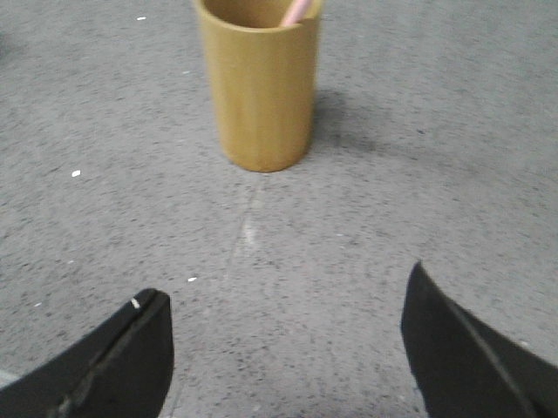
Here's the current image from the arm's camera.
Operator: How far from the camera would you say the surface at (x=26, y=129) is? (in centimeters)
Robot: 38.3 cm.
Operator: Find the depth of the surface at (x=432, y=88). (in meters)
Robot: 0.419 m.
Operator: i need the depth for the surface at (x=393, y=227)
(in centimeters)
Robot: 32.5 cm.
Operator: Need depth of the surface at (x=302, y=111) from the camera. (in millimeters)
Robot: 316 mm.
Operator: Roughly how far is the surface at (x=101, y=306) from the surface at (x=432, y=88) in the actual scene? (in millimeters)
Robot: 348 mm.
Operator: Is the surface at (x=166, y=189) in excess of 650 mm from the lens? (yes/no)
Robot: No.
